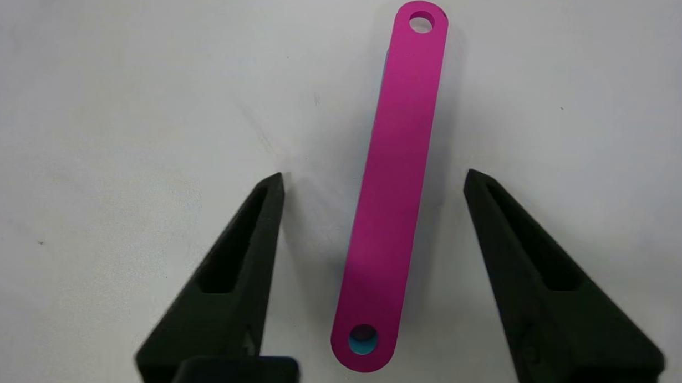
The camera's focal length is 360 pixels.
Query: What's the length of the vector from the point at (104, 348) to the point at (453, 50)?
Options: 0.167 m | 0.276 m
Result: 0.167 m
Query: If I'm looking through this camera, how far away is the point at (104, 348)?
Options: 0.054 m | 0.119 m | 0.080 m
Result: 0.119 m
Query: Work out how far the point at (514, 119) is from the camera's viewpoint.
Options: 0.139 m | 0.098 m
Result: 0.139 m
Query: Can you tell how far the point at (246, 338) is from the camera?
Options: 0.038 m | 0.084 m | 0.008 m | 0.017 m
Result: 0.084 m
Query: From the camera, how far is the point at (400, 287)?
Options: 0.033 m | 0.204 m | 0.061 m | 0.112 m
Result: 0.112 m
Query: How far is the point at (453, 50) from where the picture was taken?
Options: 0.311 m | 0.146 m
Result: 0.146 m
